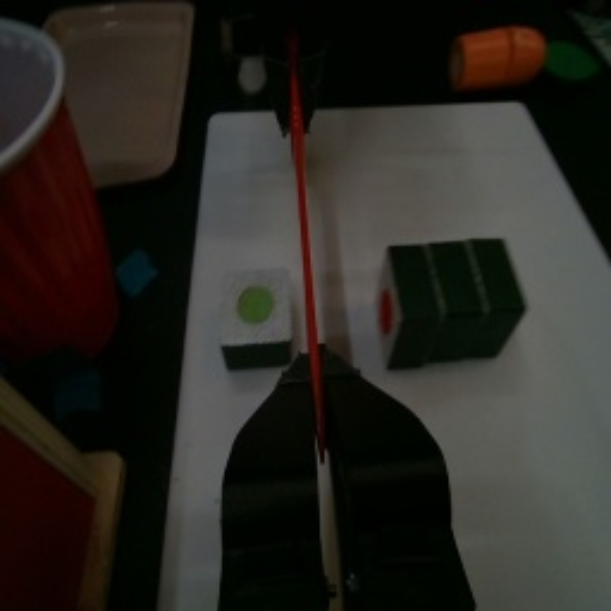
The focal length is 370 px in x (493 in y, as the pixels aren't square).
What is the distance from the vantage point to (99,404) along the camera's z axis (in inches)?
7.71

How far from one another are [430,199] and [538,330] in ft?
0.325

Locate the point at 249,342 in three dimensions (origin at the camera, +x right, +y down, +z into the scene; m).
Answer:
(-0.029, 0.012, 0.188)

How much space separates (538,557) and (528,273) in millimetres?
132

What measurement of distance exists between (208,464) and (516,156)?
28.3 cm

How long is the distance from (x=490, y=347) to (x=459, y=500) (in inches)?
2.49

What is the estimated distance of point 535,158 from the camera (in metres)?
0.286

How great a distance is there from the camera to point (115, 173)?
28.0cm

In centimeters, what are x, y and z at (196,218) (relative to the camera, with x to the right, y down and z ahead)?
(-7.7, -5.0, 25.9)

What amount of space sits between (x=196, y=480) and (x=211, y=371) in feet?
0.150

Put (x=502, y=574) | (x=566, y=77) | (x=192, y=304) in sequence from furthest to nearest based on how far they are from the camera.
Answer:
1. (x=566, y=77)
2. (x=192, y=304)
3. (x=502, y=574)

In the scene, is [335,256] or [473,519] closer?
[473,519]

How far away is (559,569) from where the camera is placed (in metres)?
0.160

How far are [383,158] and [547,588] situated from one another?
22.7 centimetres

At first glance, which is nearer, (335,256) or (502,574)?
(502,574)

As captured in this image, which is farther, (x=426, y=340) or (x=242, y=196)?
(x=242, y=196)

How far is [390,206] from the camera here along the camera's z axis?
26.6 centimetres

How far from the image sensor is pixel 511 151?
0.291 metres

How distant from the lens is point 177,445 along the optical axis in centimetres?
18.7

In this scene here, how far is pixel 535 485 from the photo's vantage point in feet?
0.580

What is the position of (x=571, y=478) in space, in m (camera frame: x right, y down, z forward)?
(0.130, 0.061, 0.178)

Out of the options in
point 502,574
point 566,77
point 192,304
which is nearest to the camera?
point 502,574

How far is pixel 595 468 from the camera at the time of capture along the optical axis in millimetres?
180
